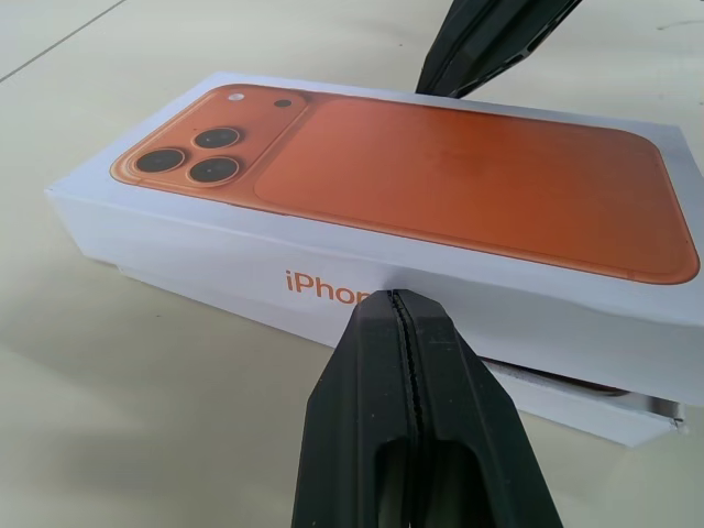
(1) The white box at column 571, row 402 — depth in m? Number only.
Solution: 0.108
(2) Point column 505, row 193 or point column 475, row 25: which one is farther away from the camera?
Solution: point column 475, row 25
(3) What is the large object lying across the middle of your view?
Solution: It's a white iPhone box with a picture of an orange phone on its top.
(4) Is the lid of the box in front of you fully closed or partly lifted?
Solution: Partly lifted
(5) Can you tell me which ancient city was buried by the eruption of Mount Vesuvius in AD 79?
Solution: Pompeii
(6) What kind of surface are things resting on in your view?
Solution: A smooth, pale cream surface
